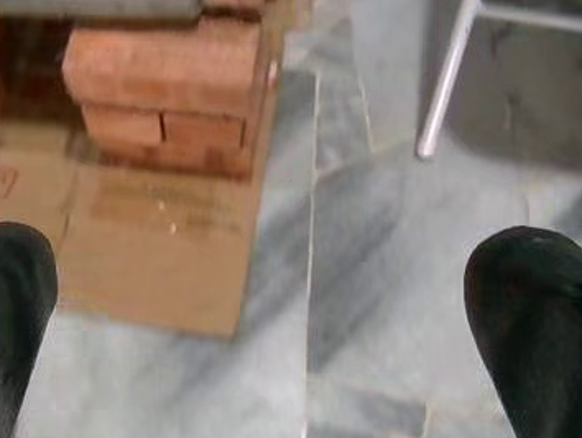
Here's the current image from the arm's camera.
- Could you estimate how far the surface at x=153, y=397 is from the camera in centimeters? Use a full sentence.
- The z-distance from the camera to the surface at x=153, y=397 is 73.3 centimetres.
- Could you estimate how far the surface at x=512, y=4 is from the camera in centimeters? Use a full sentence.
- The z-distance from the camera to the surface at x=512, y=4 is 101.5 centimetres.
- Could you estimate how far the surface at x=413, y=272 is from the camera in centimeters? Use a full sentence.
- The z-distance from the camera to the surface at x=413, y=272 is 82.5 centimetres.
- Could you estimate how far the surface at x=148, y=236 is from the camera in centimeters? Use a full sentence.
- The z-distance from the camera to the surface at x=148, y=236 is 81.6 centimetres.
